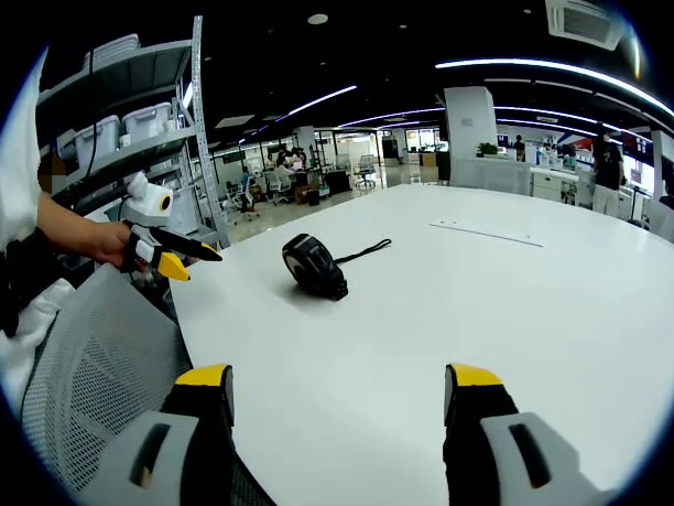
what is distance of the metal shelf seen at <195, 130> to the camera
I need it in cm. Close to 82.9 cm.
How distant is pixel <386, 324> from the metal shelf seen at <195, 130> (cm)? 112.5 cm
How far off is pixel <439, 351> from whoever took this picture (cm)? Its depth is about 21.3 cm.
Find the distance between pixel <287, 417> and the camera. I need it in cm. Depth: 16.8 cm.
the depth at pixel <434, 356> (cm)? Roughly 20.8 cm from the viewpoint.
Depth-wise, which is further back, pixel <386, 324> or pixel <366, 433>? I think pixel <386, 324>.
